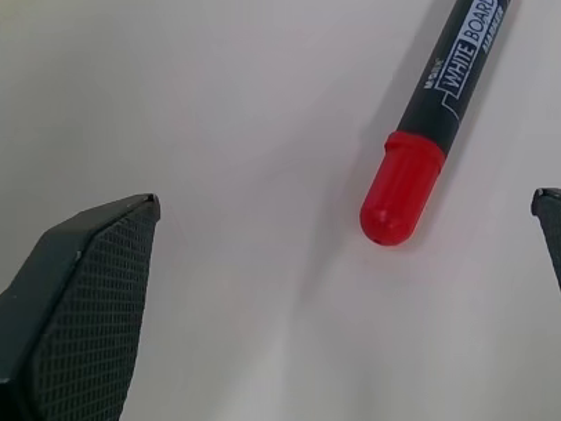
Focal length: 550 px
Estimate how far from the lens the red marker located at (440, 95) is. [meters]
0.174 m
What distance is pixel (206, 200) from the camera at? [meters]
0.168 m
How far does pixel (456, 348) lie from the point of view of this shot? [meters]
0.151 m
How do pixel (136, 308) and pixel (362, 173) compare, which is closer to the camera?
pixel (136, 308)
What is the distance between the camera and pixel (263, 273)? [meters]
0.159 m
